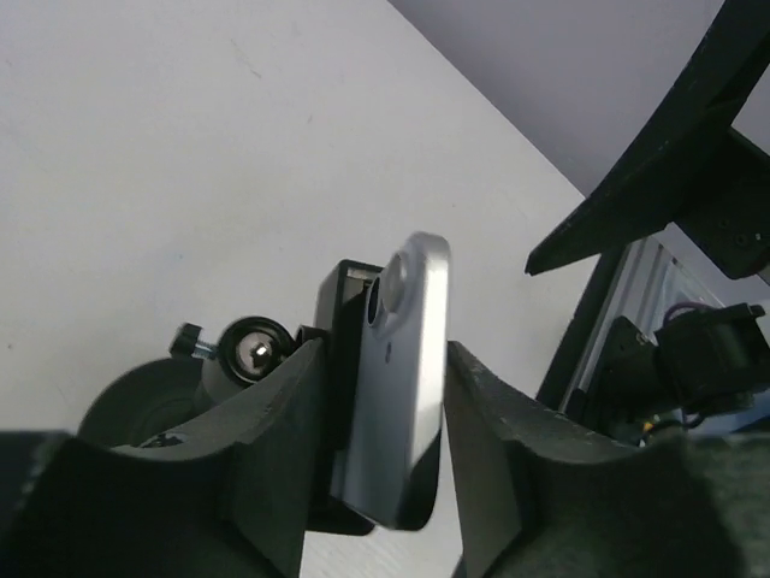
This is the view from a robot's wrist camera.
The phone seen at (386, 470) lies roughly 4.0 cm from the fingertips.
